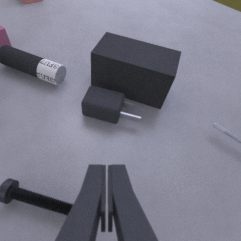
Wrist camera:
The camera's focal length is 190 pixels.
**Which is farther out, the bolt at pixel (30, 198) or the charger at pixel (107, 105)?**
charger

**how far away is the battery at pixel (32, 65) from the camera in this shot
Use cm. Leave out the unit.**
17.8

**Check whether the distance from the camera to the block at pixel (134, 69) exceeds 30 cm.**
no

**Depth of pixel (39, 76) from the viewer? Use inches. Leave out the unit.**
7.2

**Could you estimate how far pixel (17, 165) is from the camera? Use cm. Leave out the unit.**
13.7

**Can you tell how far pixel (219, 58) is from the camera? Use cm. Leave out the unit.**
25.4

